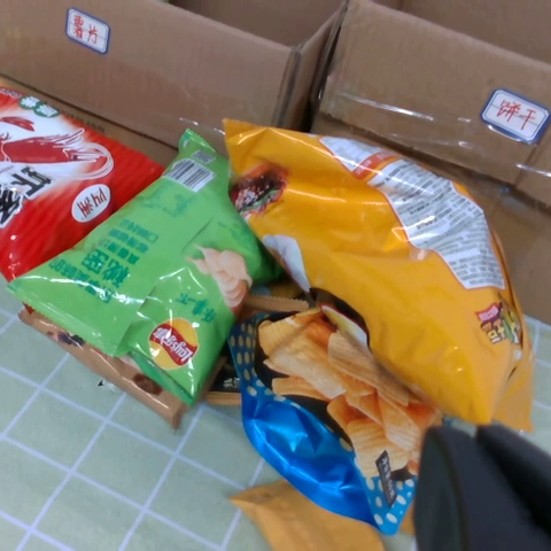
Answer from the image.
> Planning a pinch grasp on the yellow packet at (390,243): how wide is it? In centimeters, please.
Around 10.1 centimeters, I'd say.
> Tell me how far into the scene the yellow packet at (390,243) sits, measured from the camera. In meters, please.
About 0.375 meters.
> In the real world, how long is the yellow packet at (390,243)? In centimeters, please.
My estimate is 21.9 centimeters.
